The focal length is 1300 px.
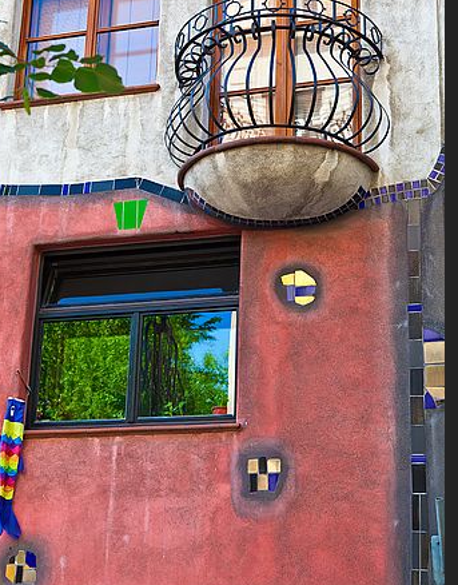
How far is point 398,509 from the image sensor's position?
366 inches

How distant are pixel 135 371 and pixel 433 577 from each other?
2.89m

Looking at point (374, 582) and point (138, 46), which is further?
point (138, 46)

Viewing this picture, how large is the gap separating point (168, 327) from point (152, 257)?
69 cm

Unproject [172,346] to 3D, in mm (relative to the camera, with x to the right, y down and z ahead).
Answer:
(-450, 433, 10439)

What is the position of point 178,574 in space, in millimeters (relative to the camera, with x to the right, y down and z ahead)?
(-375, 2086, 9679)

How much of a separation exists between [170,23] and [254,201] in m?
2.21

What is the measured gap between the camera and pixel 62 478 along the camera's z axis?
33.4ft

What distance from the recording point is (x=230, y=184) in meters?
9.97

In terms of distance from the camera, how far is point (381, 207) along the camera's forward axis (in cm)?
1011

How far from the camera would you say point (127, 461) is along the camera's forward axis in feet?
33.1

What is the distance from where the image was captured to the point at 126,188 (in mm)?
10850

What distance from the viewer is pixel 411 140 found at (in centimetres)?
1025

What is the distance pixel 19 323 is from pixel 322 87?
3160 millimetres

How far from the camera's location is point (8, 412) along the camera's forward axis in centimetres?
1039

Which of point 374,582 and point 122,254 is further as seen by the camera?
point 122,254

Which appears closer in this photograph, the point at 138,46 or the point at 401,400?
the point at 401,400

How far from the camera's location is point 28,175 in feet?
36.8

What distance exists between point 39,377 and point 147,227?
1525 millimetres

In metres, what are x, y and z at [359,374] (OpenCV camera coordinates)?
(0.98, 0.61, 9.72)

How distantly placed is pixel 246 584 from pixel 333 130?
3.64 metres
